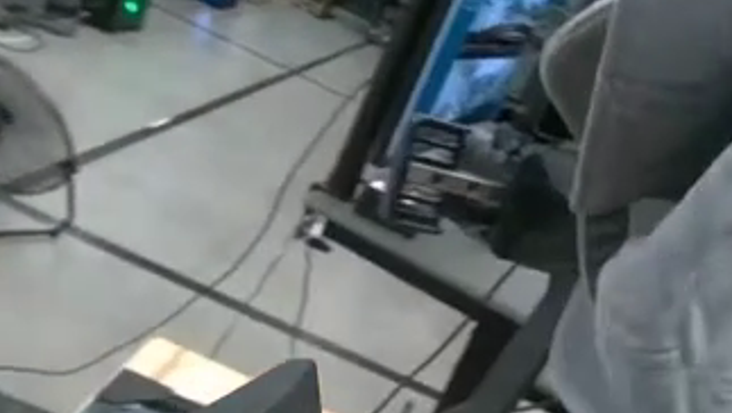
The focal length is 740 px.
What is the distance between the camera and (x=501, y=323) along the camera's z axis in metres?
1.091

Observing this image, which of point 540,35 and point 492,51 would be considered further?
point 540,35

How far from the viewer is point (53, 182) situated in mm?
2731

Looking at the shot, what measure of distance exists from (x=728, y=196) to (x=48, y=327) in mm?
2391

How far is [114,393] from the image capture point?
2.664 feet

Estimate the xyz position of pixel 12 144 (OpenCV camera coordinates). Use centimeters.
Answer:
(-113.8, -19.8, 259.3)

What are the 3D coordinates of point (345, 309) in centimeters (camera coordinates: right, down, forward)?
(-7.4, 42.5, 303.9)

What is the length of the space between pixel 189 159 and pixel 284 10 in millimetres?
2711

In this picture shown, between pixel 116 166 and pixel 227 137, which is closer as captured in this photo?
pixel 116 166

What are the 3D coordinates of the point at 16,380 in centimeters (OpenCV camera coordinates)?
(-91.4, 46.4, 206.2)

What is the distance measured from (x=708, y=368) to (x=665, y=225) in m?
0.035

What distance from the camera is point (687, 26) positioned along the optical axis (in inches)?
6.99

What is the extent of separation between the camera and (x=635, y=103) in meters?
0.191

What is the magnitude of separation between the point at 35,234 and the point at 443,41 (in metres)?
2.067

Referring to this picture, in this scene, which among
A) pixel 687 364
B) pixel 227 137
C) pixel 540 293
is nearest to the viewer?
pixel 687 364

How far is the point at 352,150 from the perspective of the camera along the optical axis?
121.2cm

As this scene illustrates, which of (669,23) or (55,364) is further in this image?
(55,364)

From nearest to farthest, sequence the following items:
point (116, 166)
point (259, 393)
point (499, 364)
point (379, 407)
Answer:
point (259, 393), point (499, 364), point (379, 407), point (116, 166)

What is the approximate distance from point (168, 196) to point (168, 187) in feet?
0.277

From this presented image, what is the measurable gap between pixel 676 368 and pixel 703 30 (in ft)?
0.278

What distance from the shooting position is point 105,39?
4898 mm

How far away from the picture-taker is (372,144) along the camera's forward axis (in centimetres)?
118.7

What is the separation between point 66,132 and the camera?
2.595 metres
